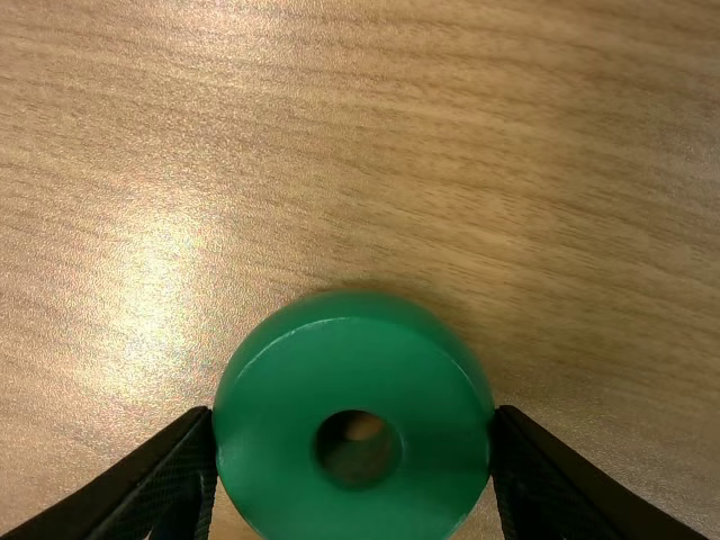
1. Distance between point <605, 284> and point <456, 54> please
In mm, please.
60
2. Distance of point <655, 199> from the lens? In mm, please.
93
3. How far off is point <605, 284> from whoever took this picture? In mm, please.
96
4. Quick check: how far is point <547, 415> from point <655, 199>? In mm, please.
54
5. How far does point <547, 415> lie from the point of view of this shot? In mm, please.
101
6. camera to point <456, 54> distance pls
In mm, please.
90
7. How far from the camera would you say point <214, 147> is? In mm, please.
94
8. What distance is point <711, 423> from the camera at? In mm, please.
100
